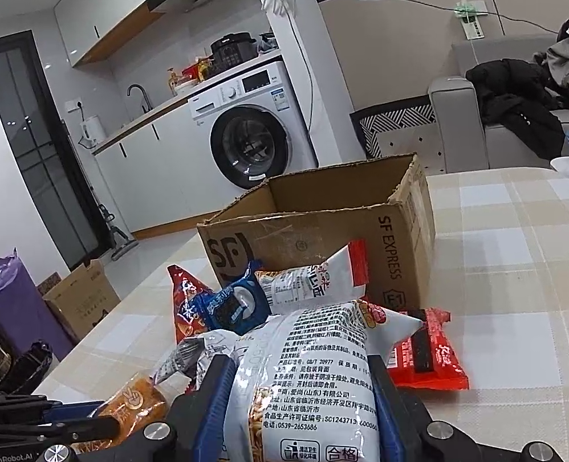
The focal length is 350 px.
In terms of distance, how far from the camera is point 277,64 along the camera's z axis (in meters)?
1.89

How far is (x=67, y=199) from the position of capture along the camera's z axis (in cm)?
277.5

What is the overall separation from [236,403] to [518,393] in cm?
20.2

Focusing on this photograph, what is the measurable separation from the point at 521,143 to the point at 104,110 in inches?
137.40

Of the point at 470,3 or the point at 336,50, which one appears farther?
the point at 336,50

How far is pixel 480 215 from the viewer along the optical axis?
421mm

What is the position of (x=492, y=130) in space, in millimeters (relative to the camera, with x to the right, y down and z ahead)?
(851, -446, 1229)

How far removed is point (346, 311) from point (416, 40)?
2.75 metres

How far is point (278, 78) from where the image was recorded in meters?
1.92

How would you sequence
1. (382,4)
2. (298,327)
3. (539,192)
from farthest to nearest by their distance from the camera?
(382,4), (539,192), (298,327)

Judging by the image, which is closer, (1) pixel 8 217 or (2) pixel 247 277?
(2) pixel 247 277

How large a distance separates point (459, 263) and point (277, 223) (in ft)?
0.67

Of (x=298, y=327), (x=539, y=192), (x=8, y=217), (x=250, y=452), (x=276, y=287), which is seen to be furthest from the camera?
(x=8, y=217)

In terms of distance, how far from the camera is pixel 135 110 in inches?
128.57

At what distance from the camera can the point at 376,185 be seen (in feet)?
1.34

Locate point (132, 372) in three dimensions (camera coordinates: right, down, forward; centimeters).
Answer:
(-18.0, 15.9, 35.7)

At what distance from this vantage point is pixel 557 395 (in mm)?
161

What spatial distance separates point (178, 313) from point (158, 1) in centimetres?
275.8

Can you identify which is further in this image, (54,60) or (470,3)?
(54,60)

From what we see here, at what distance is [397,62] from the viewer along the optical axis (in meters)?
2.37

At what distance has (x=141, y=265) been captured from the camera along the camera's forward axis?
2593 millimetres

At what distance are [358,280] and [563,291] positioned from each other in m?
0.20

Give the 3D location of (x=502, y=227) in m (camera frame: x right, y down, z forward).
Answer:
(0.270, -0.012, 0.376)
